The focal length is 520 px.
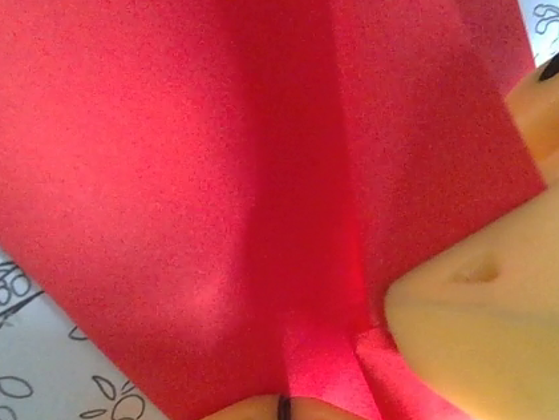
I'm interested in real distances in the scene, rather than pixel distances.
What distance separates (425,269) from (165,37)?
43 millimetres

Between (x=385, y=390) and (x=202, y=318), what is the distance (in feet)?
0.105

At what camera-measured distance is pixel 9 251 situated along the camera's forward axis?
0.206ft

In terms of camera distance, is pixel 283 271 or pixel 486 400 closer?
pixel 486 400

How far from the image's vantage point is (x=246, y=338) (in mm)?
80

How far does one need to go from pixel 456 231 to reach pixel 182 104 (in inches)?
1.49

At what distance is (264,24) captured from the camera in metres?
0.068

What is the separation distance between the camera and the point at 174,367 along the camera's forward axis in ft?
0.252

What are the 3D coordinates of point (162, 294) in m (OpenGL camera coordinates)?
(-0.017, -0.012, -0.072)

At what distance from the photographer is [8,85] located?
0.058 meters

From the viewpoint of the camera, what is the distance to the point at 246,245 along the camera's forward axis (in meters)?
0.077

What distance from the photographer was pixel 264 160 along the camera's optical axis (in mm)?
73

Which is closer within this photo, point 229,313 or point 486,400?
point 486,400

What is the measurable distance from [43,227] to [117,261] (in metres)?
0.010

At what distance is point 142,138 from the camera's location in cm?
6.7

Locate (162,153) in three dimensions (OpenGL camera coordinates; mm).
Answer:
(-15, 7, -68)

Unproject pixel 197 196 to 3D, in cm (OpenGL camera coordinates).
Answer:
(-1.1, 0.2, -7.2)

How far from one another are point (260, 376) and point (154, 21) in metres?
0.056

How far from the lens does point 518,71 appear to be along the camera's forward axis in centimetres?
10.4
